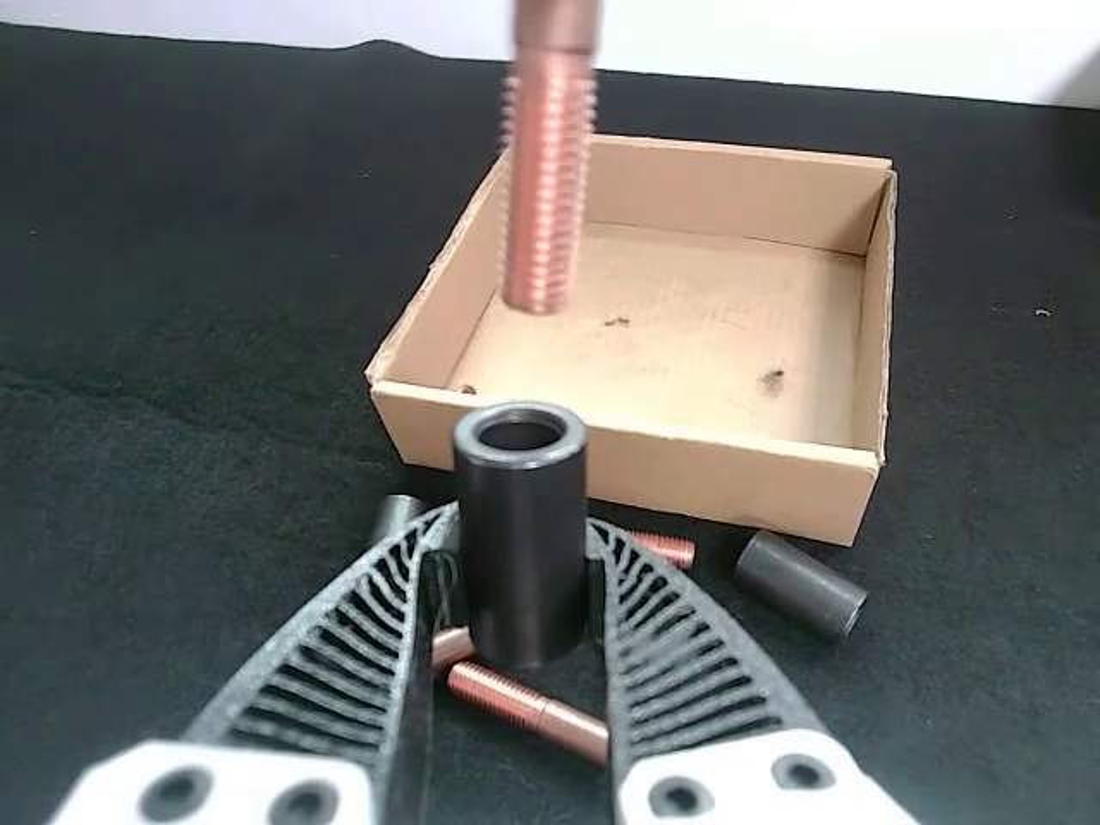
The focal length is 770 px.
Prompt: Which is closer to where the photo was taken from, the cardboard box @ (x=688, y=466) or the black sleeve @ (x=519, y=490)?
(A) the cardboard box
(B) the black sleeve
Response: B

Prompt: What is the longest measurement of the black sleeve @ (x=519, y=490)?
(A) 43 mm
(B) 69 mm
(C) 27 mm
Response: A

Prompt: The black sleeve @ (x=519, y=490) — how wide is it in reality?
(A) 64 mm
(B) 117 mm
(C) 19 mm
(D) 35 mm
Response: C

